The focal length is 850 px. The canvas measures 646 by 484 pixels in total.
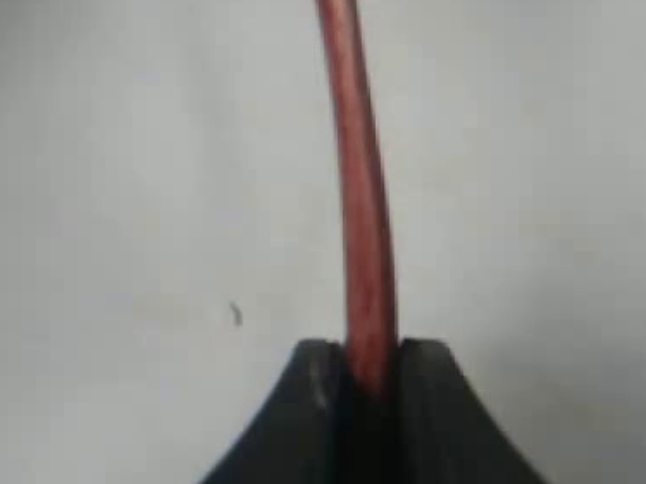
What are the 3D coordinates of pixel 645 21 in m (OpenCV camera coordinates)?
(0.071, -0.049, 0.182)

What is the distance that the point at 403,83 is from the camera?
0.17 meters

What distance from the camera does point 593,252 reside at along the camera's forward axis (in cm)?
18.8

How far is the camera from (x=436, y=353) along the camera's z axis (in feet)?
0.37

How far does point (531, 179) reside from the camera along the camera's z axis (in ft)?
0.59

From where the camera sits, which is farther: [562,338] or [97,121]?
[562,338]

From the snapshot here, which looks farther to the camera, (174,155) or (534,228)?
(534,228)

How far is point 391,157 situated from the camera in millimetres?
169

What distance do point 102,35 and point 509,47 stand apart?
81 millimetres

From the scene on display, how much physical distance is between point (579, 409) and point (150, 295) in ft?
0.33

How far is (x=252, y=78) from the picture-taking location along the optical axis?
157 millimetres

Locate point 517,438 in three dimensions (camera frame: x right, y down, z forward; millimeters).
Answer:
(43, 43, 190)

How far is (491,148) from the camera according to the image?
0.576 feet

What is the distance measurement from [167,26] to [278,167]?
0.107 ft

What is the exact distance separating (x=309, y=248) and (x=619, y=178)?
0.07 metres

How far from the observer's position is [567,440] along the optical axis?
19.5 centimetres

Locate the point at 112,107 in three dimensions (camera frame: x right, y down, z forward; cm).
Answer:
(-3.7, -2.4, 15.1)

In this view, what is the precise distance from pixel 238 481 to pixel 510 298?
0.367 ft

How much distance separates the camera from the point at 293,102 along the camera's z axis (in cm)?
16.1

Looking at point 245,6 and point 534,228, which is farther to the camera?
point 534,228

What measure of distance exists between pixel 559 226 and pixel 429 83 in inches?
1.76
